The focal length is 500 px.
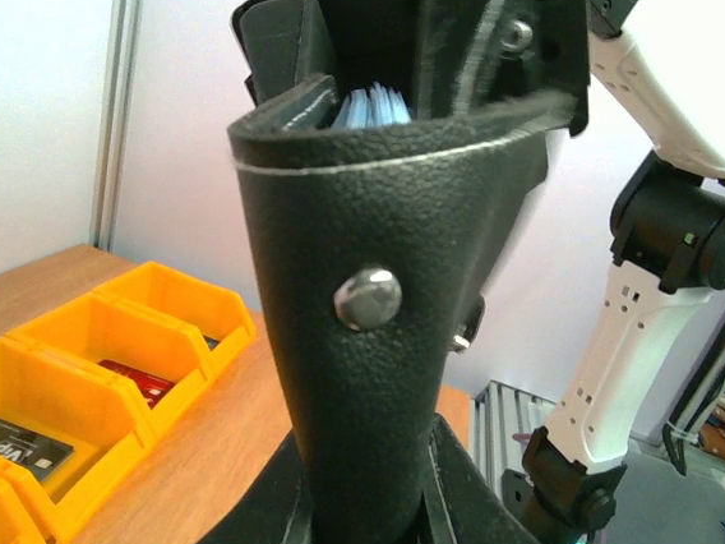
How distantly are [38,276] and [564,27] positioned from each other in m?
0.805

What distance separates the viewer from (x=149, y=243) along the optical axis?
0.878 metres

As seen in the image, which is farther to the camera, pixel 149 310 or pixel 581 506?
pixel 149 310

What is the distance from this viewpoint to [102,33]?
73.8 centimetres

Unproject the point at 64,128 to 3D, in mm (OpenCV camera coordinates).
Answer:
(-441, -213, 733)

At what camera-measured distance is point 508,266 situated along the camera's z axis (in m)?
0.766

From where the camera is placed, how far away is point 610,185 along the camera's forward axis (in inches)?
27.58

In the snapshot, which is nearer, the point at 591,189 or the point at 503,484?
the point at 503,484

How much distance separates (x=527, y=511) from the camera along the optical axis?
52.9 cm

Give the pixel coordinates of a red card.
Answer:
(143, 379)

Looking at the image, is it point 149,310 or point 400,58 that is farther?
point 149,310

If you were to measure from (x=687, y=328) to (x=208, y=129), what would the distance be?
798 mm

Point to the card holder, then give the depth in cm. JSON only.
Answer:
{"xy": [372, 216], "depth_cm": 4.5}

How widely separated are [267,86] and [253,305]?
2.572 ft

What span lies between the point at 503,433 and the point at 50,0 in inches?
33.15

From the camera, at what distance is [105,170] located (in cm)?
83.1

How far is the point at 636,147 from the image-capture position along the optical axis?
2.226 feet

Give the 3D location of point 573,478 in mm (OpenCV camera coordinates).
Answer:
(196, 191, 460)

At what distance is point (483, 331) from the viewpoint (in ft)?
2.654

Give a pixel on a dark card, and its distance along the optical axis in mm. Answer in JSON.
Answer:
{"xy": [21, 439], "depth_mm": 473}
